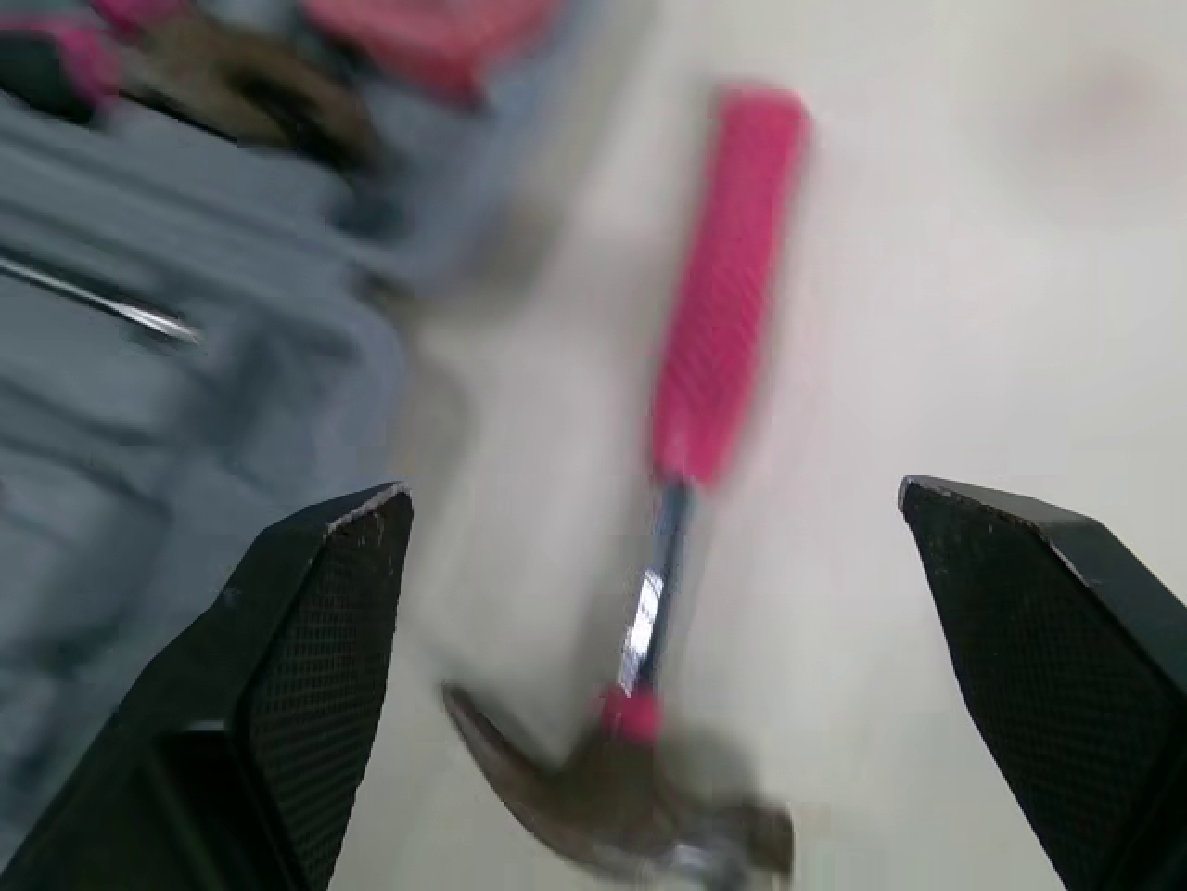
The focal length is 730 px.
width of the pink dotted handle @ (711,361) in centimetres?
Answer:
2 cm
